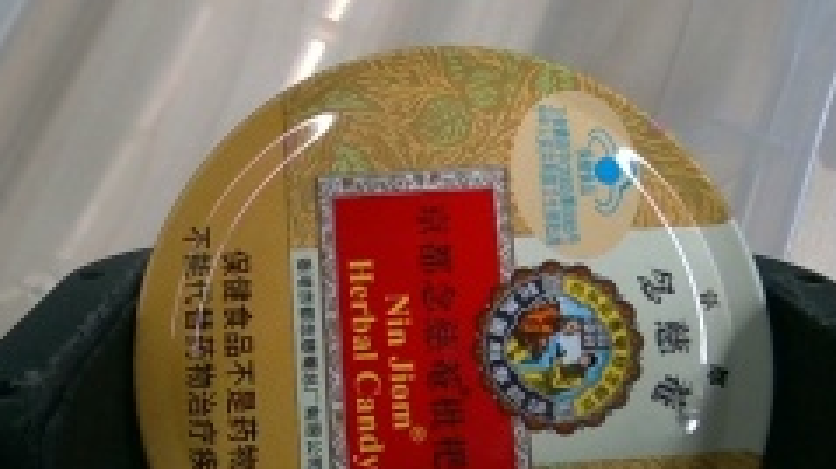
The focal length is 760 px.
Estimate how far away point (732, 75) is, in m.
0.235
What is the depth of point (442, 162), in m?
0.078
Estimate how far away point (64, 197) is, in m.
0.230
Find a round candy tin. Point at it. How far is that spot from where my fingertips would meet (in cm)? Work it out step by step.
Where the fingertips would meet: pixel (435, 299), depth ≈ 11.4 cm
Round candy tin: pixel (456, 355), depth ≈ 7.6 cm
Ahead = object depth - fingertip depth = 7.6 - 11.4 = -3.8 cm
Right of the fingertips ≈ -0.1 cm
Down from the fingertips ≈ 0.3 cm
Total distance = √(ahead² + right² + down²) = √((-3.8)² + (-0.1)² + 0.3²) = 3.8 cm
